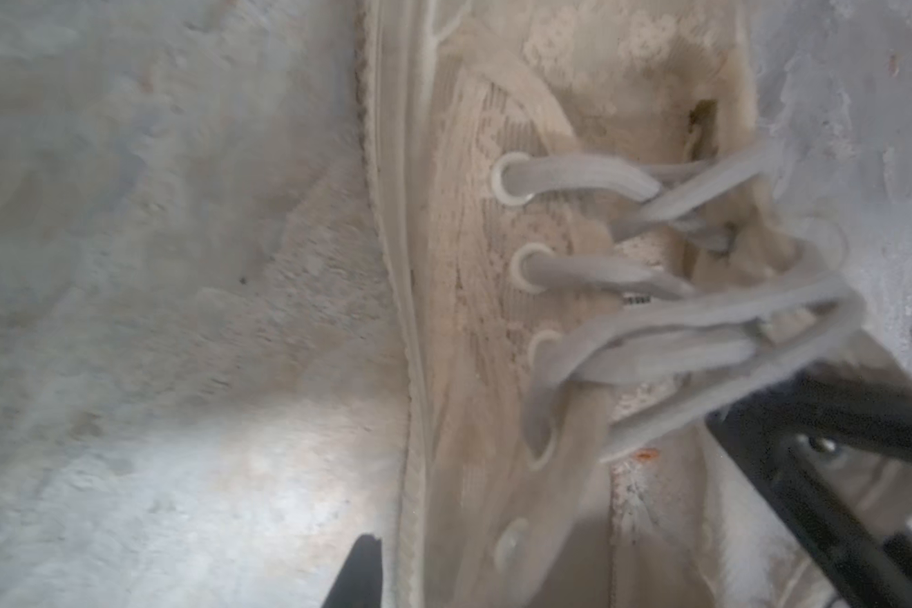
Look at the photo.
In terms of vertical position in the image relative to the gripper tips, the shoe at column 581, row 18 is further up.
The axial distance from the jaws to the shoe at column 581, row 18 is 5.9 centimeters.
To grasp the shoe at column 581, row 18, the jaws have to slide right.
